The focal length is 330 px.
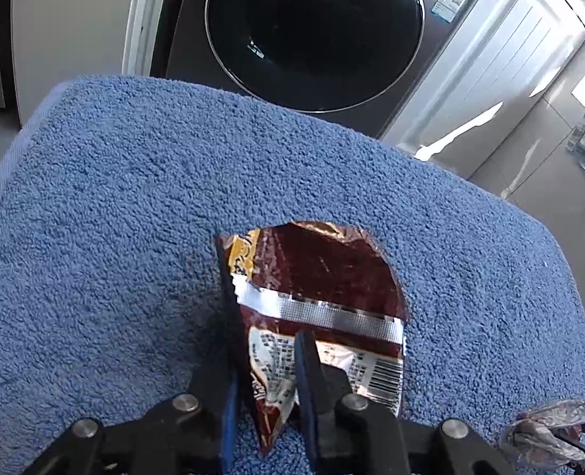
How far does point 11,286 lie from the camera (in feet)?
0.328

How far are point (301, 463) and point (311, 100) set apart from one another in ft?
2.557

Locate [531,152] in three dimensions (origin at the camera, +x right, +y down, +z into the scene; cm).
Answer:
(73.7, -26.7, 80.2)

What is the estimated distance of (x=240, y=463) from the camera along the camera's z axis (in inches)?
3.99

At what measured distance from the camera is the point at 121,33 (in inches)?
20.62

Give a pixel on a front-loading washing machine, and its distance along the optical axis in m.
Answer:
(319, 13), 0.582 m

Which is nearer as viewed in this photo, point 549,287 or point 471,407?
point 471,407

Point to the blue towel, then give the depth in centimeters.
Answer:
(102, 234), 13.1 centimeters

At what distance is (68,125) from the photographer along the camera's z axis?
156 mm

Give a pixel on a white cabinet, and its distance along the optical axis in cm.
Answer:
(508, 61), 68.0 cm

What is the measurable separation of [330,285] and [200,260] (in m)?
0.058

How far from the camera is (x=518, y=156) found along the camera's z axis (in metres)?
0.855

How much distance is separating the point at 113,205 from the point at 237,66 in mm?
658

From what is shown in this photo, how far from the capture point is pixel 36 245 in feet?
0.376

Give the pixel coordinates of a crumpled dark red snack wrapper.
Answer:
[319, 299]

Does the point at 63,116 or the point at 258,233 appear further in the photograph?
the point at 63,116

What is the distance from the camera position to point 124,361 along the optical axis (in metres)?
0.107

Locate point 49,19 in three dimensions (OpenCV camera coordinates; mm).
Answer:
(-505, -481, 449)

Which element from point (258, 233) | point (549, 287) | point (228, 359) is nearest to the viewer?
point (228, 359)

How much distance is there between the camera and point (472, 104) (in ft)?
2.661

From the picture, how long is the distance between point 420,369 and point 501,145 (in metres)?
1.066
